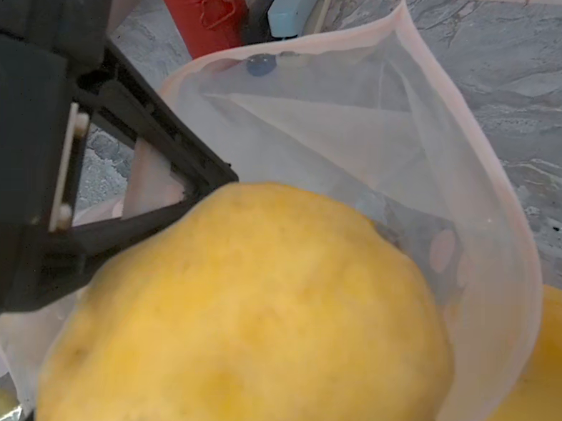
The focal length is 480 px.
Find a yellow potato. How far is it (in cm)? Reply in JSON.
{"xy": [245, 384], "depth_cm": 6.9}
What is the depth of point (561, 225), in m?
0.36
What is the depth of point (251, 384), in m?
0.07
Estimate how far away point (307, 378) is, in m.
0.07
